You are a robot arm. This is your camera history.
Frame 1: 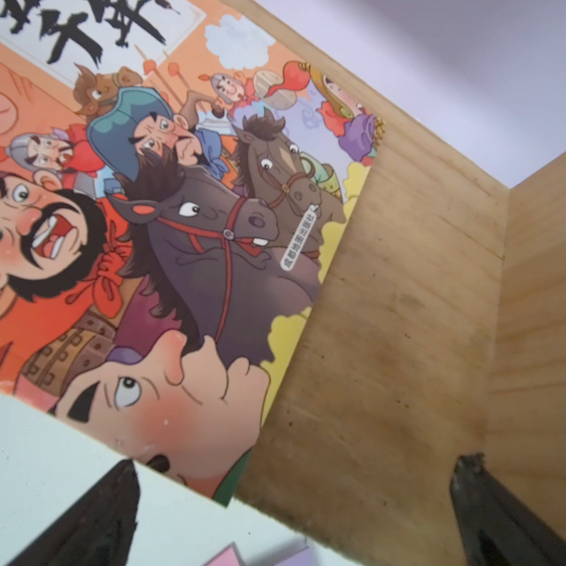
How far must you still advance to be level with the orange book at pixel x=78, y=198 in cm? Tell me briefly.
It's 5.0 centimeters.
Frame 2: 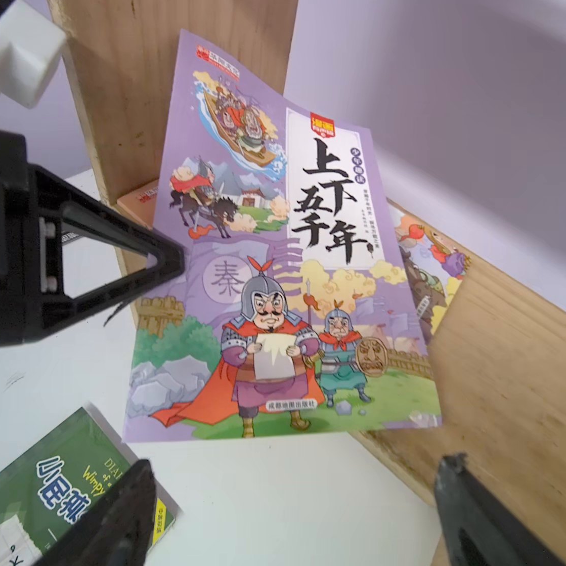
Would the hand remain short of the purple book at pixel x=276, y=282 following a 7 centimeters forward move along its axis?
yes
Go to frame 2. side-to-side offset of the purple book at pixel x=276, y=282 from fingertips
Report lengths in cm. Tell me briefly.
Best guess: 1.1 centimeters left.
